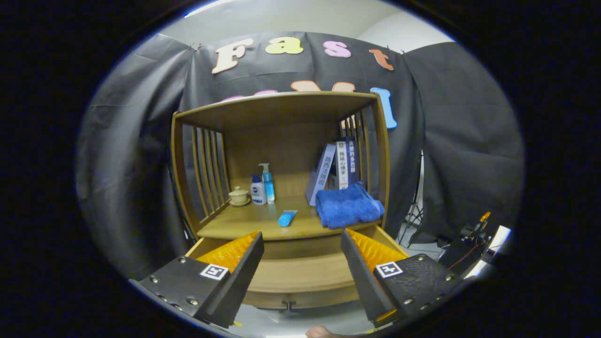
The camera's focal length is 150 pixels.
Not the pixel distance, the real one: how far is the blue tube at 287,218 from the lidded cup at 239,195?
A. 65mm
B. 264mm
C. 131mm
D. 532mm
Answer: B
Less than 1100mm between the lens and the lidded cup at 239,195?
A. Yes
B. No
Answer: A
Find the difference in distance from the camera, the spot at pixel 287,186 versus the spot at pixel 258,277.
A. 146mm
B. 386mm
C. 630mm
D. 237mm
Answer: B
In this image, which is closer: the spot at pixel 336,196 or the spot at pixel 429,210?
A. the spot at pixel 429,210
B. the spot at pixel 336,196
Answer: B
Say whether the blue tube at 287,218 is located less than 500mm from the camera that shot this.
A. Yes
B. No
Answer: A
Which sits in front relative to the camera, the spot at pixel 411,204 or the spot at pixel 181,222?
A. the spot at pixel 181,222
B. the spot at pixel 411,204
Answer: A
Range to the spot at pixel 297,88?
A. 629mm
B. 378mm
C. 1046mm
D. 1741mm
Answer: A
